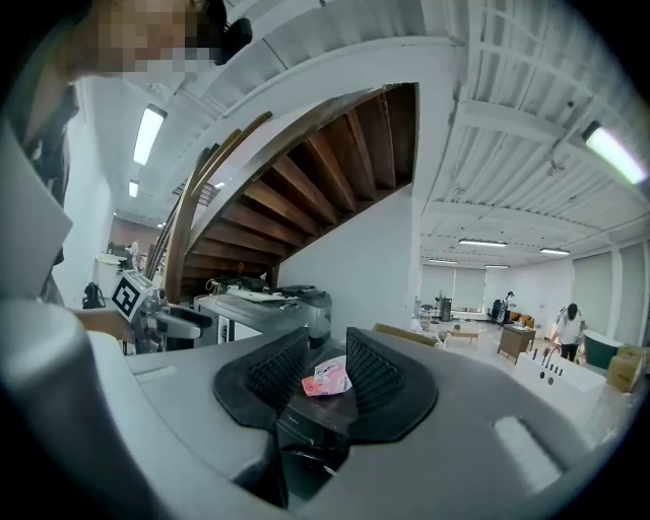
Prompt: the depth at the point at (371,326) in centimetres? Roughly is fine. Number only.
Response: 163

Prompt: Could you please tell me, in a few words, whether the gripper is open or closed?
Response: It is open.

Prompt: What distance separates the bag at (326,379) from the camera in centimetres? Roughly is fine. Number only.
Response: 46

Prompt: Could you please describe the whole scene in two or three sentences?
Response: A black two-fingered gripper is in the foreground, with a small pink and white item visible between its fingers. Behind it are a grey machine-like object and a wooden staircase rising against a white wall. To the right, a bright open room with furniture and ceiling lights stretches back, and a person is standing there, while another person is close to the camera at the upper left.

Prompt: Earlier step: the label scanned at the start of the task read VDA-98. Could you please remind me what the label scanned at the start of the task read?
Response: It read VDA-98.

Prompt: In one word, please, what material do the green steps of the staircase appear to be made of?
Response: Wood (brown, not green)

